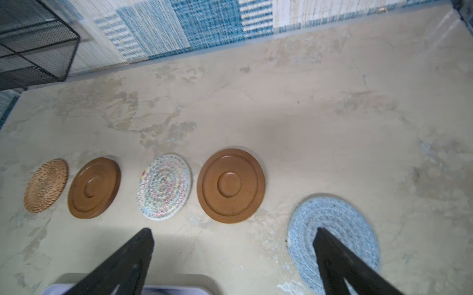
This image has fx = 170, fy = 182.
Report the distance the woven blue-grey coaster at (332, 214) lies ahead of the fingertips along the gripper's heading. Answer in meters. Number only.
0.094
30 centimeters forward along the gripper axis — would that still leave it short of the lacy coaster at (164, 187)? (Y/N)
N.
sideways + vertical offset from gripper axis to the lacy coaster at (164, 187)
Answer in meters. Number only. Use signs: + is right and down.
(-0.117, 0.104)
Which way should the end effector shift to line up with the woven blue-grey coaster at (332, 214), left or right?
right
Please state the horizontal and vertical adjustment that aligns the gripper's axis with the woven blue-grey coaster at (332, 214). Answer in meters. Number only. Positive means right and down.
(0.133, 0.088)
